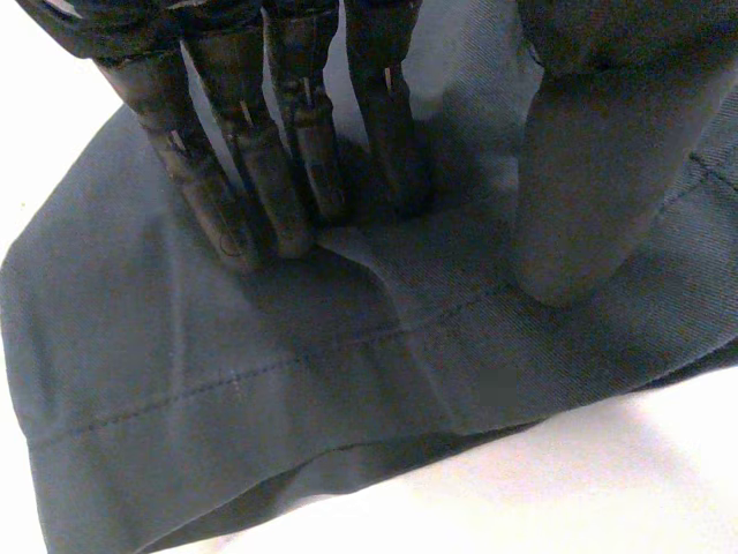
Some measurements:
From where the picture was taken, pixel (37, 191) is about 60.1 cm away.
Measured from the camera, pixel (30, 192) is 59.9 cm away.
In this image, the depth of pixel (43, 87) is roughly 58.1 cm.
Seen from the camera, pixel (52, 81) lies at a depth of 58.5 cm.
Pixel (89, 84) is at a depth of 60.8 cm.
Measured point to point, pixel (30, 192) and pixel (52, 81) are 14.8 cm apart.
